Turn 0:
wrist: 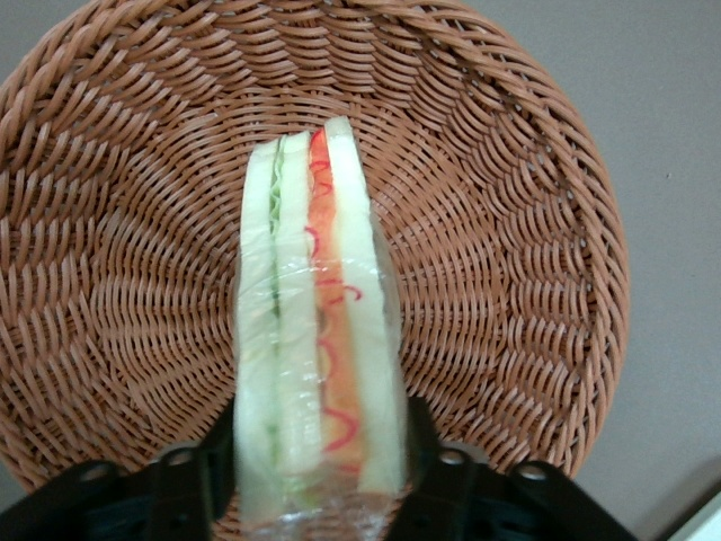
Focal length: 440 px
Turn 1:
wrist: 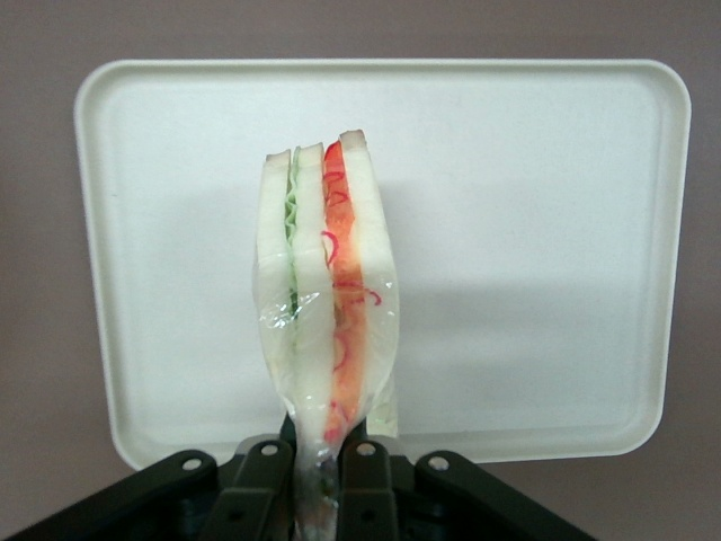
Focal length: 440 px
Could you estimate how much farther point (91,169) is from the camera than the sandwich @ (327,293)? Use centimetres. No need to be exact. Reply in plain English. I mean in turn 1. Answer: 12 cm.
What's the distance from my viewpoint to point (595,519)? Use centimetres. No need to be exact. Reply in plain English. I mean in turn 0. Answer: Roughly 9 cm from the viewpoint.
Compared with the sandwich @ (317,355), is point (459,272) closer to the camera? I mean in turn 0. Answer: no
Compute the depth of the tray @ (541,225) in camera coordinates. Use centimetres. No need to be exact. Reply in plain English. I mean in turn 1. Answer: Estimated at 29 cm.
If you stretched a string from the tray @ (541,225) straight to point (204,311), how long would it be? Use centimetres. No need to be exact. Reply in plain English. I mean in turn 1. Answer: approx 23 cm
